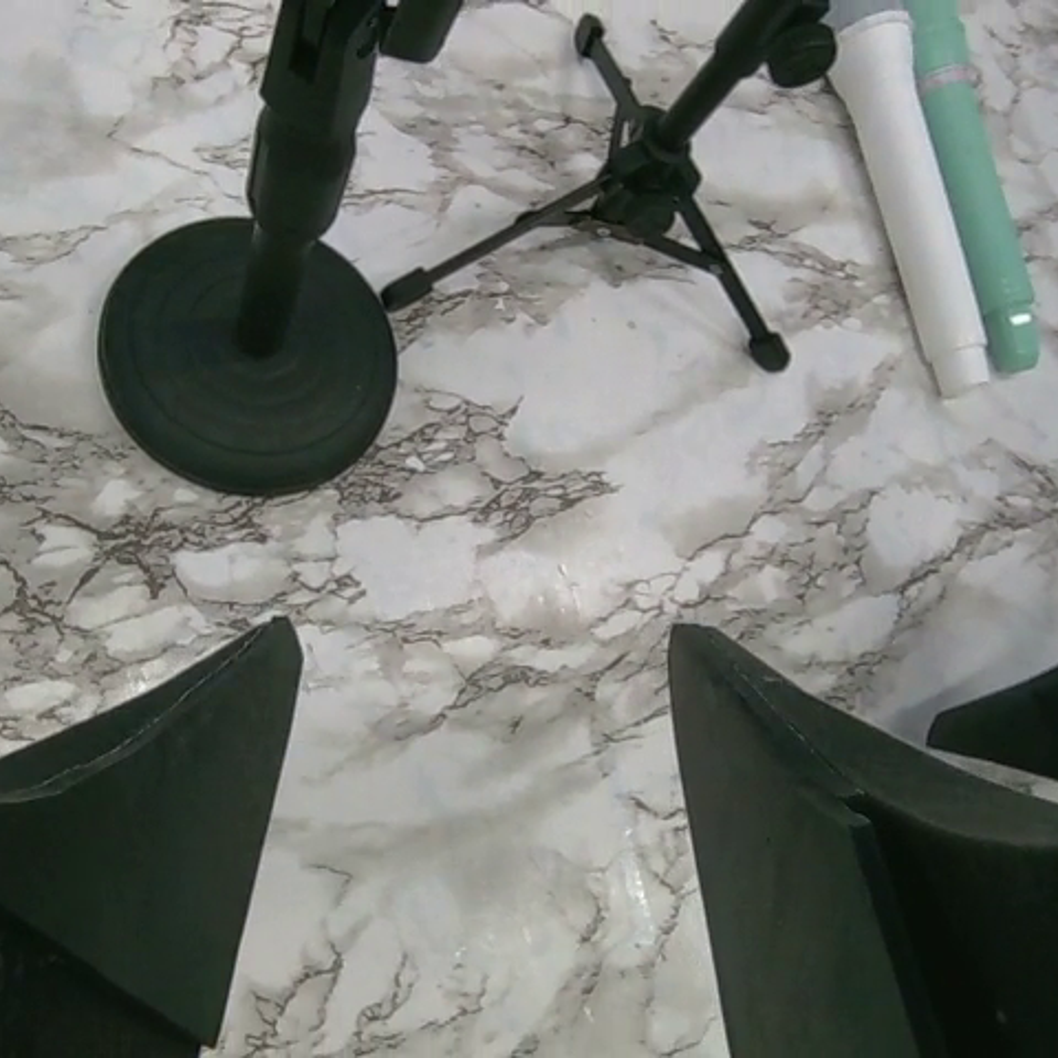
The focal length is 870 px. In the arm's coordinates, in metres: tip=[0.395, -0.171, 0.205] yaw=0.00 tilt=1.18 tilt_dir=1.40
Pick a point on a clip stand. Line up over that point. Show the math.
Clip stand: pixel (649, 177)
Where the gripper would land: (312, 720)
Error right in the picture ≈ 0.109 m
Error up in the picture ≈ 0.215 m
Picture right, in the arm's axes = (cos(yaw), sin(yaw)) = (cos(0.00), sin(0.00)) = (1.000, 0.000)
Picture up, in the arm's axes = (-sin(yaw), cos(yaw)) = (0.000, 1.000)
Move = error right × picture right + error up × picture up = 0.109 × (1.000, 0.000) + 0.215 × (0.000, 1.000) = (0.109, 0.215) m
Target = tip + move = (0.395, -0.171) + (0.109, 0.215) = (0.504, 0.044) m
Distance to move = √(0.109² + 0.215²) = 0.241 m
Lined up before moving (within 0.02 m)? 0.241 ≥ 0.02, so no
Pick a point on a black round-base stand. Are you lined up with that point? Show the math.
Black round-base stand: pixel (272, 424)
Where the gripper would land: (312, 720)
Error right in the picture ≈ -0.025 m
Error up in the picture ≈ 0.105 m
Picture right, in the arm's axes = (cos(yaw), sin(yaw)) = (cos(0.00), sin(0.00)) = (1.000, 0.000)
Picture up, in the arm's axes = (-sin(yaw), cos(yaw)) = (0.000, 1.000)
Move = error right × picture right + error up × picture up = -0.025 × (1.000, 0.000) + 0.105 × (0.000, 1.000) = (-0.025, 0.105) m
Target = tip + move = (0.395, -0.171) + (-0.025, 0.105) = (0.370, -0.066) m
Distance to move = √((-0.025)² + 0.105²) = 0.108 m
Lined up (within 0.02 m)? 0.108 ≥ 0.02, so no
